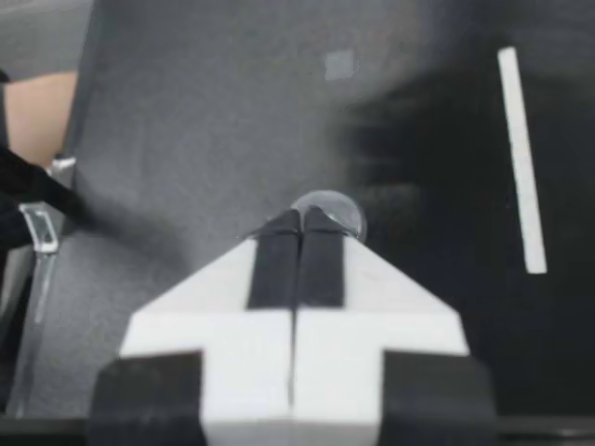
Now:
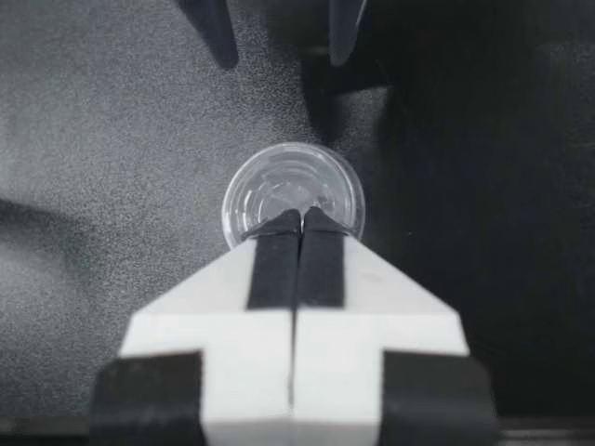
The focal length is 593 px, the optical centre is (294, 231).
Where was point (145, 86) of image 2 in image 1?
[235, 151]
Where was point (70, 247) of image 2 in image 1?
[175, 242]
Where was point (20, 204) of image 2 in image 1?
[144, 214]
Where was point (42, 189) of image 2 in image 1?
[160, 205]
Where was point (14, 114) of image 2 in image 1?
[146, 158]
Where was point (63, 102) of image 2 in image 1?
[180, 154]
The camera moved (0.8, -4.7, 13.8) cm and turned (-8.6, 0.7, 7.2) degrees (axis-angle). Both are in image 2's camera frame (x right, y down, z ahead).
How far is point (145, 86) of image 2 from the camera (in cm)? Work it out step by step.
Same point in image 1: (235, 151)
Lens distortion: small
Without the rotation = (235, 151) rotated by (8.6, -0.7, -7.2) degrees = (210, 67)
Shift in x = 210 − 145 = 65 px
Pixels from centre = 210 − 294 = -84 px
Depth = (focal length × move right − pixels from centre × move ahead) ÷ shift = (593 × 0.8 − (-84) × 13.8) ÷ 65 = (474.4 − (-1159.2)) ÷ 65 = 1633.6 ÷ 65 = 25.1 cm
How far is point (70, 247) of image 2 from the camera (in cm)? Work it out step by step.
Same point in image 1: (175, 242)
Lens distortion: small
Without the rotation = (175, 242) rotated by (8.6, -0.7, -7.2) degrees = (163, 168)
Shift in x = 163 − 70 = 93 px
Pixels from centre = 163 − 294 = -131 px
Depth = (focal length × move right − pixels from centre × move ahead) ÷ shift = (593 × 0.8 − (-131) × 13.8) ÷ 93 = (474.4 − (-1807.8)) ÷ 93 = 2282.2 ÷ 93 = 24.5 cm
